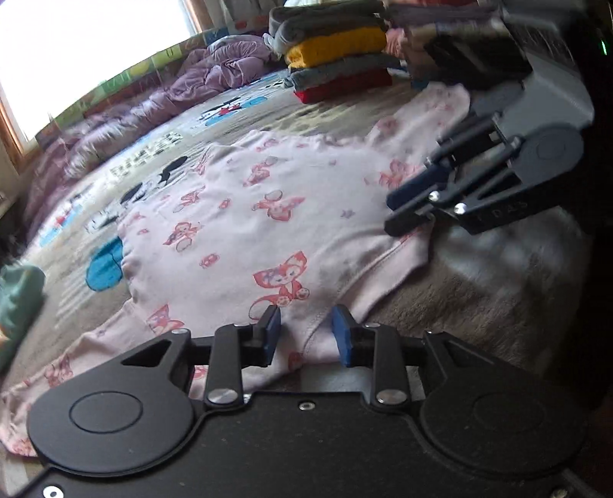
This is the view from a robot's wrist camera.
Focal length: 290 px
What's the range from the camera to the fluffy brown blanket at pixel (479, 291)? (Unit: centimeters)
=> approx. 14.3 centimeters
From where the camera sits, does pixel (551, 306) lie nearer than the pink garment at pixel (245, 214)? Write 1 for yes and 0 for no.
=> 1
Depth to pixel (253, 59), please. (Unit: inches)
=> approx. 47.7 inches
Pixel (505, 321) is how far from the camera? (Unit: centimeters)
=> approx. 12.3 centimeters
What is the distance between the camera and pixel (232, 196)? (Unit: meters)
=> approx. 0.287 meters
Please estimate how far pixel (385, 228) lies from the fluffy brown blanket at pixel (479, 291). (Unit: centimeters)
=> approx. 7.5 centimeters
